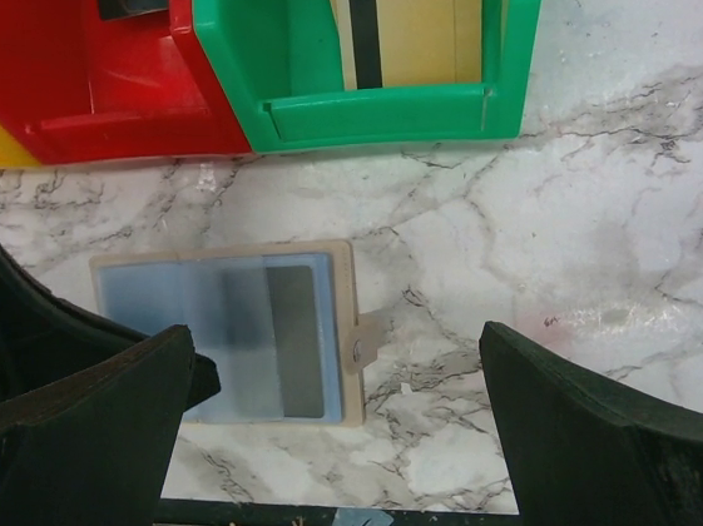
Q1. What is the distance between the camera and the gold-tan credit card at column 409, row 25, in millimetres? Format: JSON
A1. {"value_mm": 230}

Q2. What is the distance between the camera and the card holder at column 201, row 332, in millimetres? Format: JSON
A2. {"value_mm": 283}

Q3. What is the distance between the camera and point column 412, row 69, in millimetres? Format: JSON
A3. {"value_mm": 235}

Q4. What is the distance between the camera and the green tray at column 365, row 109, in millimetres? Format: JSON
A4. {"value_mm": 207}

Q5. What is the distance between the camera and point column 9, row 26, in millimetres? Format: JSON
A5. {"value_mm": 232}

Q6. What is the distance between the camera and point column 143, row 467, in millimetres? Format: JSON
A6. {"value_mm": 112}

